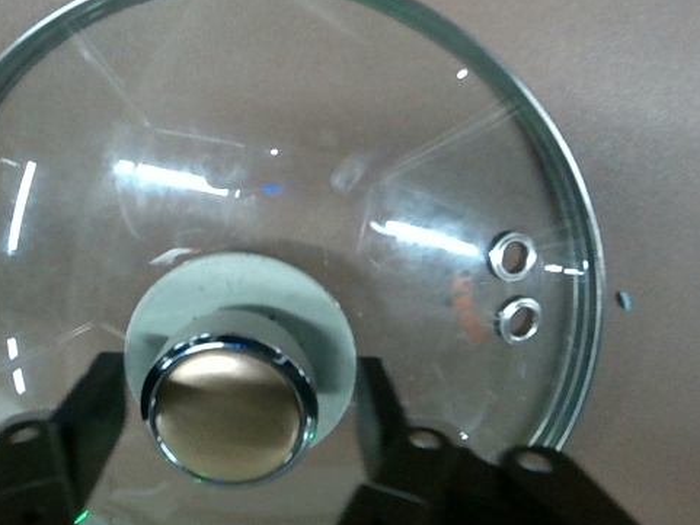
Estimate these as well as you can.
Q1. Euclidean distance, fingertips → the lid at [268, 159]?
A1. roughly 7.7 cm

